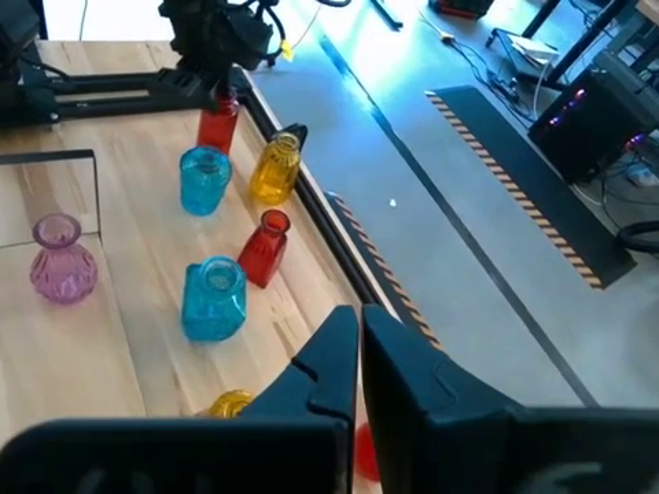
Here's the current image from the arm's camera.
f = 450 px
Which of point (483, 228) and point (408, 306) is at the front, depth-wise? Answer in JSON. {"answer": "point (408, 306)"}
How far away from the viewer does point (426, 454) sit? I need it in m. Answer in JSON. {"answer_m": 0.06}
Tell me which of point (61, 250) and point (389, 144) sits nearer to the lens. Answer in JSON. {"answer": "point (61, 250)"}
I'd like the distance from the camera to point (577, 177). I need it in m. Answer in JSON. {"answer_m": 2.75}
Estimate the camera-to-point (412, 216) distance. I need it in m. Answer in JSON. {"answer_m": 2.09}
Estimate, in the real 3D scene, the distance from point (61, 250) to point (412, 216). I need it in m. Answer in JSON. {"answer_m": 1.82}
